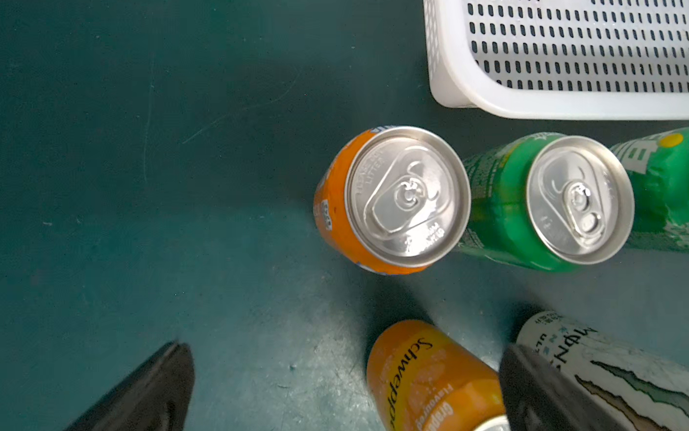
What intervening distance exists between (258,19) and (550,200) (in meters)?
0.226

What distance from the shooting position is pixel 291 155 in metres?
0.240

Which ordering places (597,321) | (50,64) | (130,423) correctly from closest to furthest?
(130,423), (50,64), (597,321)

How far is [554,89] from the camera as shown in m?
0.268

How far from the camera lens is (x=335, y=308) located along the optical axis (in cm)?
24.4

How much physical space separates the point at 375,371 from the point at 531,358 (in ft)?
0.475

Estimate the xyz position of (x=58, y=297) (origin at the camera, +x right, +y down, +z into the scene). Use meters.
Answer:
(-0.183, 0.048, 0.218)

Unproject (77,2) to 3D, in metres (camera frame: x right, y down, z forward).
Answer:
(-0.190, -0.142, 0.220)

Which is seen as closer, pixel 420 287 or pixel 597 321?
pixel 420 287

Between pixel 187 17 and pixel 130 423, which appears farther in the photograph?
pixel 187 17

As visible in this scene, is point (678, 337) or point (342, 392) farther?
point (678, 337)

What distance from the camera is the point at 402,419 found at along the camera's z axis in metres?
0.170

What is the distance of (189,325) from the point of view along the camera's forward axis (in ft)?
0.752

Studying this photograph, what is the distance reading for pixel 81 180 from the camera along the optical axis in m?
0.220

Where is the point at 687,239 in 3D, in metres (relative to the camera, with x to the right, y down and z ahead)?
(0.175, 0.011, 0.169)

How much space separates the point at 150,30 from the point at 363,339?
25.9cm

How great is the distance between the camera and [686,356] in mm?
284

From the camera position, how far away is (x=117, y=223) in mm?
223

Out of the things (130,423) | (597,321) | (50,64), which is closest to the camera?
(130,423)

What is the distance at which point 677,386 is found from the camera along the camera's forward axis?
0.162 metres

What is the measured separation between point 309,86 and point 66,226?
186 millimetres

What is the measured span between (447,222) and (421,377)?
3.11 inches

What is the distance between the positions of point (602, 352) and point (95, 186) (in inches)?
13.04
